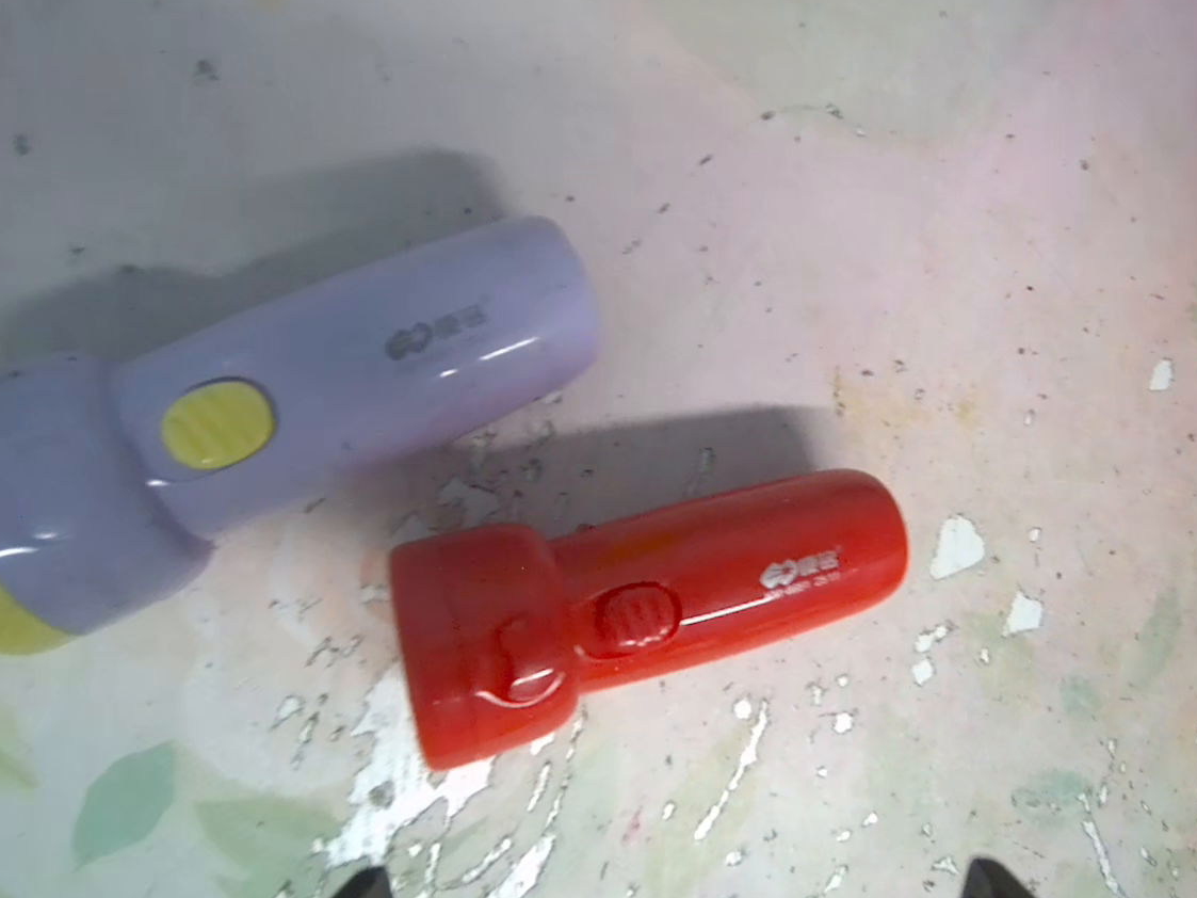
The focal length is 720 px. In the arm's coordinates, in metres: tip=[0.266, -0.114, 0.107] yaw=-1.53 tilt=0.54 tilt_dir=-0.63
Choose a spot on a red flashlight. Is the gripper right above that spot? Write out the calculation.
Red flashlight: at (647, 606)
Spot straight below the gripper: (579, 711)
Error right in the picture ≈ 0.015 m
Error up in the picture ≈ 0.019 m
Picture right, in the arm's axes = (cos(yaw), sin(yaw)) = (cos(-1.53), sin(-1.53)) = (0.041, -0.999)
Picture up, in the arm's axes = (-sin(yaw), cos(yaw)) = (0.999, 0.041)
Move = error right × picture right + error up × picture up = 0.015 × (0.041, -0.999) + 0.019 × (0.999, 0.041) = (0.020, -0.014) m
New position = tip + move = (0.266, -0.114) + (0.020, -0.014) = (0.286, -0.128) m
Distance to move = √(0.020² + (-0.014)²) = 0.024 m
Lined up (within 0.02 m)? 0.024 ≥ 0.02, so no
